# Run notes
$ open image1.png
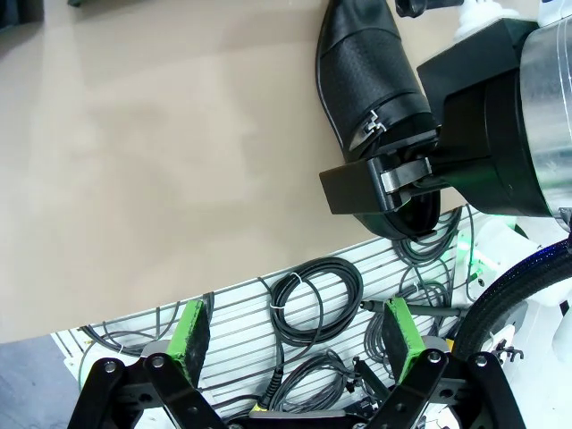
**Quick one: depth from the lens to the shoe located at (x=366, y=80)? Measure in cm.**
The camera is 26.3 cm from the shoe located at (x=366, y=80).

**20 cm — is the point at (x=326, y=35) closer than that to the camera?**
no

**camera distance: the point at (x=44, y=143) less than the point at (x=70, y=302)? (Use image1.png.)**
yes

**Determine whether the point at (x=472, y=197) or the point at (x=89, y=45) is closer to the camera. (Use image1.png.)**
It's the point at (x=472, y=197).

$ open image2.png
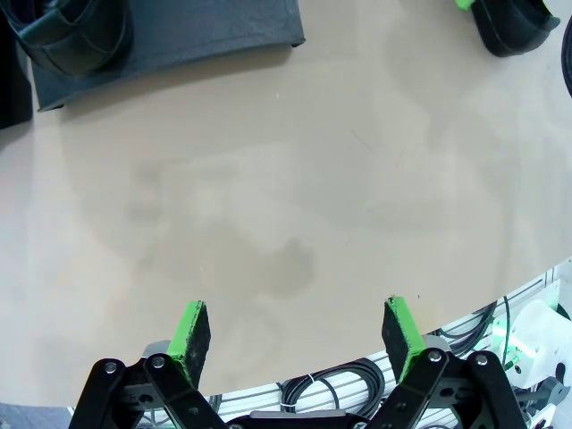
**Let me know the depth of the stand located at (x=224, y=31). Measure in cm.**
The depth is 20.2 cm.

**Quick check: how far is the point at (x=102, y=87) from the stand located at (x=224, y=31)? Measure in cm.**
Just about 9.9 cm.

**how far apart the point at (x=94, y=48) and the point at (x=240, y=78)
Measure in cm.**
Best guess: 14.3 cm.

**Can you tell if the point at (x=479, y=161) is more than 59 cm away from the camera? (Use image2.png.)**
no

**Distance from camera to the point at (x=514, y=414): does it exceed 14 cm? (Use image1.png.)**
no

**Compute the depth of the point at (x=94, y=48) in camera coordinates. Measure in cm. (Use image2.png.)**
Estimated at 14.6 cm.

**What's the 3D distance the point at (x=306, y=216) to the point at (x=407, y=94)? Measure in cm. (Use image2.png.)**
They're about 15.9 cm apart.

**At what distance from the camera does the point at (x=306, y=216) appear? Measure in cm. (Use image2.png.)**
Its depth is about 29.2 cm.

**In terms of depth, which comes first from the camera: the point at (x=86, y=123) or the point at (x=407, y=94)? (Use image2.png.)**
That's the point at (x=86, y=123).

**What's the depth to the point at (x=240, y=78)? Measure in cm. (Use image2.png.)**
Its depth is about 26.7 cm.

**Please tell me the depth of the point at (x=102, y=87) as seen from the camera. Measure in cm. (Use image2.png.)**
20.0 cm from the camera.

